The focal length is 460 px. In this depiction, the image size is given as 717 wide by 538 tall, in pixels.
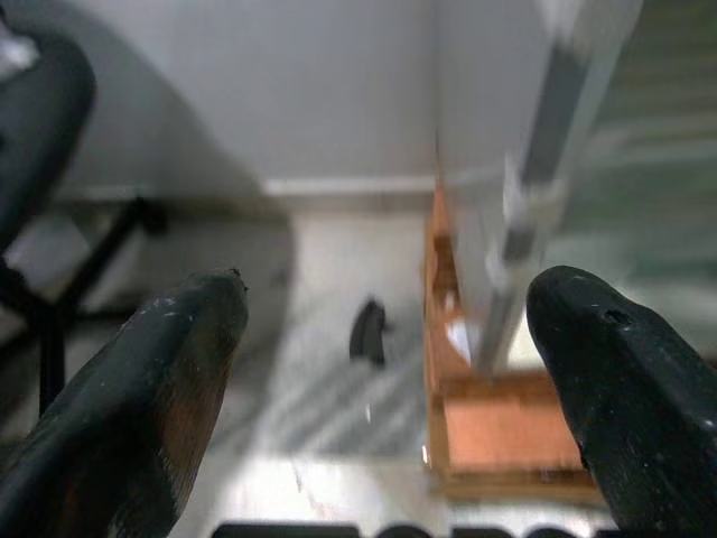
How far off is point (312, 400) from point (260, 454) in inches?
4.69

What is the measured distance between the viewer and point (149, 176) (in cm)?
93.2

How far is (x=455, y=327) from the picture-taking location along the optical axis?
0.58 m

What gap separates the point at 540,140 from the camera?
236mm

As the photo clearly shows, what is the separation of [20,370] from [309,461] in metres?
0.58

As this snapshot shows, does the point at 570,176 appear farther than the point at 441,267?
No

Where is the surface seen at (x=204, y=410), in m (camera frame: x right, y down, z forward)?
(-0.027, 0.024, 0.079)

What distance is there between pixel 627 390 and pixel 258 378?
0.81m

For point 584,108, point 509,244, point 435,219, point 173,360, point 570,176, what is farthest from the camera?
point 435,219

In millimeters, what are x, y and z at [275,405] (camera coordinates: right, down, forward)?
(-151, 235, 792)

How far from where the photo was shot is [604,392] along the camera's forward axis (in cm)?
7.3

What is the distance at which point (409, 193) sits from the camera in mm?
901

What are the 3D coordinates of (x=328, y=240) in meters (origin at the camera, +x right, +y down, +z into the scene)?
(-0.068, -0.061, 0.948)

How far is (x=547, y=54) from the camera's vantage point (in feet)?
0.64

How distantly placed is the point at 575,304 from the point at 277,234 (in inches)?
36.29

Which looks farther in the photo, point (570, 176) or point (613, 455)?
point (570, 176)

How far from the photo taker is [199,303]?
7.7cm

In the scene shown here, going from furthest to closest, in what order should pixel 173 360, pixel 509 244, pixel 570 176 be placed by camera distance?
pixel 509 244, pixel 570 176, pixel 173 360

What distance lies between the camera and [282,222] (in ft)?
3.25

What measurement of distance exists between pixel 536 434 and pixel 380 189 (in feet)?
1.69

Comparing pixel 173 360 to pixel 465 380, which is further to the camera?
pixel 465 380

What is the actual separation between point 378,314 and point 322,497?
31.9 cm

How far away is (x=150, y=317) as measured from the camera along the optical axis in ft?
0.23
